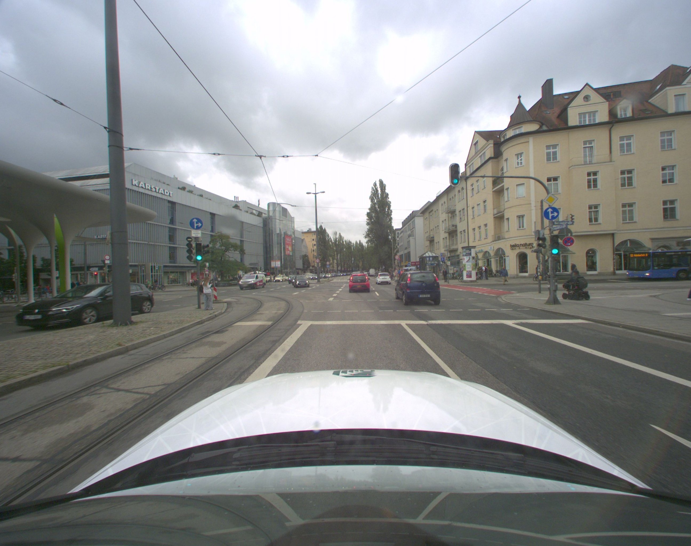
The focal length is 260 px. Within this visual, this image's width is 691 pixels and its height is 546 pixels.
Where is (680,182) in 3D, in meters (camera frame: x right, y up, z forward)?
(35.99, 9.58, 28.21)

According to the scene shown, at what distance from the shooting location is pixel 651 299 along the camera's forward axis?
11.0 metres

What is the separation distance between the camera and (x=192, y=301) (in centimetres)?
1746

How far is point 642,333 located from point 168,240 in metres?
68.0

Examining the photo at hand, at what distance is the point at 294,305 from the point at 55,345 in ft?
26.8

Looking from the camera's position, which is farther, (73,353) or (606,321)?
(606,321)

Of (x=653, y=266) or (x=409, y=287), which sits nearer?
(x=409, y=287)

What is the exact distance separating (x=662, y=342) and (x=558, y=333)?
1725 mm

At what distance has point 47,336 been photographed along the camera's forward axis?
6.57 m

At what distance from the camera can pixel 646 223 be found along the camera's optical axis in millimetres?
28816

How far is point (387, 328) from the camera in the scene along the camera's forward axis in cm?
699

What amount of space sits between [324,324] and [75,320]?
28.8ft

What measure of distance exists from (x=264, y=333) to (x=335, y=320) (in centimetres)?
237

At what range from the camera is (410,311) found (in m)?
11.1

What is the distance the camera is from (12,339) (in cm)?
617

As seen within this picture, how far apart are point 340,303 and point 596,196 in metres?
34.0

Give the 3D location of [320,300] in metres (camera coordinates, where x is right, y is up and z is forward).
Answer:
(-1.68, -1.63, 14.71)

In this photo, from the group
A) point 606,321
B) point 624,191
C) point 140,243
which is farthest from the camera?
point 140,243

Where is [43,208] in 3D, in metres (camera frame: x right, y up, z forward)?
(-18.56, 3.73, 15.62)

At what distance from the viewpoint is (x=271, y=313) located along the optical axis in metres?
10.1

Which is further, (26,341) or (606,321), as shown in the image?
(606,321)

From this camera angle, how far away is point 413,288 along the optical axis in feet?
37.5

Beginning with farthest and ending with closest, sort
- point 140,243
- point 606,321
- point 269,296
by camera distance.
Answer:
point 140,243, point 269,296, point 606,321
